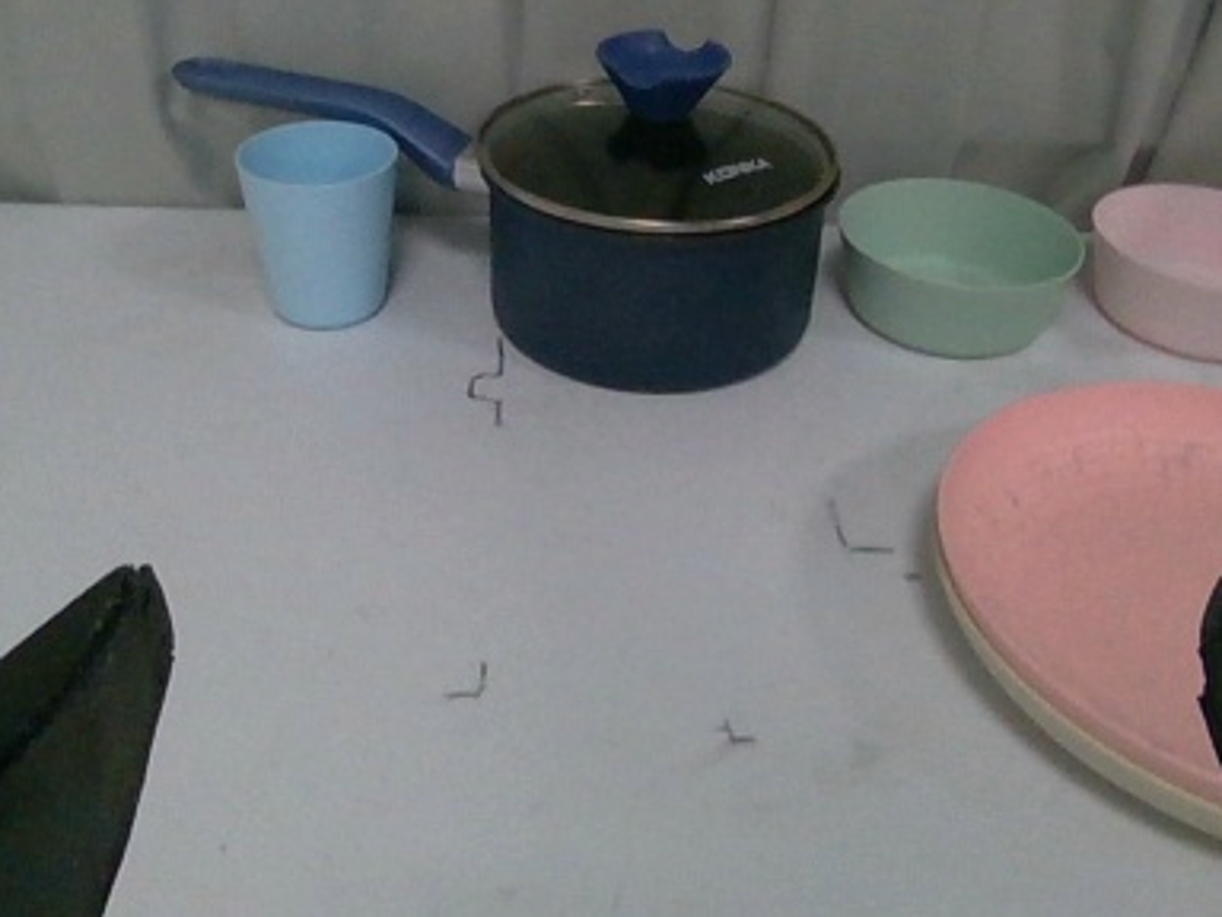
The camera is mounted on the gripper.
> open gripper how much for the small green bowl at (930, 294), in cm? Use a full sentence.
Measured across, the small green bowl at (930, 294) comes to 11.2 centimetres.
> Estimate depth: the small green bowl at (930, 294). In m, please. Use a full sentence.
From the viewpoint of this photo, the small green bowl at (930, 294) is 0.591 metres away.
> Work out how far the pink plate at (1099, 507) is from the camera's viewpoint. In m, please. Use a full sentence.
From the lens, the pink plate at (1099, 507) is about 0.503 metres away.
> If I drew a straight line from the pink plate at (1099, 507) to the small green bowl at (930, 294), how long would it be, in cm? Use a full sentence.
Taking depth into account, the pink plate at (1099, 507) and the small green bowl at (930, 294) are 12.9 centimetres apart.
